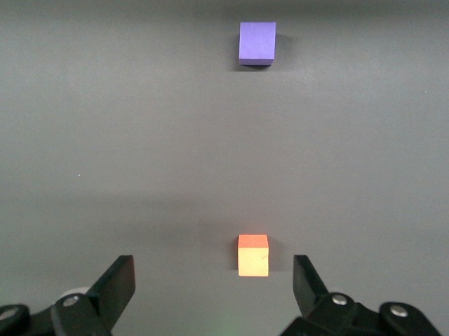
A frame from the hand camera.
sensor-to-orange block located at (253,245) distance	55.4 centimeters
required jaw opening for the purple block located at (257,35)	6.1 centimeters
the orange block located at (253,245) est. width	6.0 centimeters
